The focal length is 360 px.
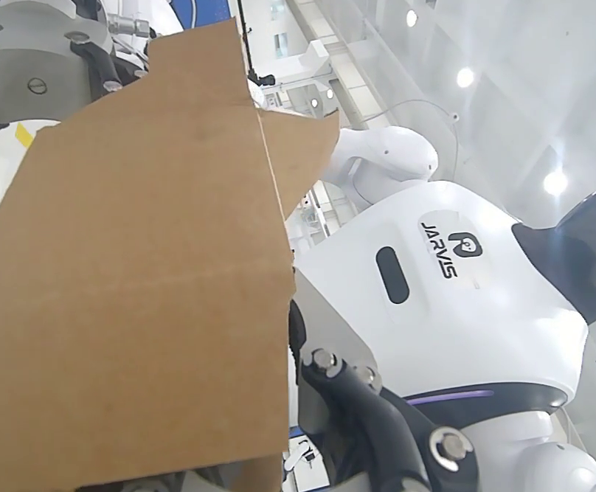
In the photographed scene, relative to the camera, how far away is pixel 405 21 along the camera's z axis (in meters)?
5.802

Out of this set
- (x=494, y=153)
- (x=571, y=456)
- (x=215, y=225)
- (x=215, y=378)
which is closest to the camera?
(x=215, y=378)

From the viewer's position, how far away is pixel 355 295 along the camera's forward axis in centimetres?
39.8

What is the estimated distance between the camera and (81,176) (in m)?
0.101

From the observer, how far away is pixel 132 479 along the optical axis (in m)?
0.054

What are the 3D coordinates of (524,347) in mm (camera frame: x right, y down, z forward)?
(217, 97, 336)

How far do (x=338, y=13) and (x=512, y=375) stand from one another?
26.273 feet

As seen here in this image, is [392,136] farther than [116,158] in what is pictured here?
Yes

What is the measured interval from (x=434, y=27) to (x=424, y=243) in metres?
6.241

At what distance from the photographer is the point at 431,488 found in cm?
6.3

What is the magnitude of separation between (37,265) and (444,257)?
35.0cm

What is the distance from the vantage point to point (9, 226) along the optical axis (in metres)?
0.085

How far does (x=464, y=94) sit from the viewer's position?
16.928 ft

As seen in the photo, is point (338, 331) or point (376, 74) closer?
point (338, 331)

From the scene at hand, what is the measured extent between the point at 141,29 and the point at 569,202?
5.109 m

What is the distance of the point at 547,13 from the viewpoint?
4.003m

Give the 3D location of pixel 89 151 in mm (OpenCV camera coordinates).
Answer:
(-67, -30, 110)

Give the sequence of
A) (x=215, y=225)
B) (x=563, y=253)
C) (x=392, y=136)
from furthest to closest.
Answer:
(x=392, y=136)
(x=563, y=253)
(x=215, y=225)

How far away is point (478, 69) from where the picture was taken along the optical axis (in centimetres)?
488.8

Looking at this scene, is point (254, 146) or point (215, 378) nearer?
point (215, 378)

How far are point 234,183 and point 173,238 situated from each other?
2.6 centimetres

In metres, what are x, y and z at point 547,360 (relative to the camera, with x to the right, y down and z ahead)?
(0.244, 0.111, 0.340)

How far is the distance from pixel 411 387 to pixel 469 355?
0.064m
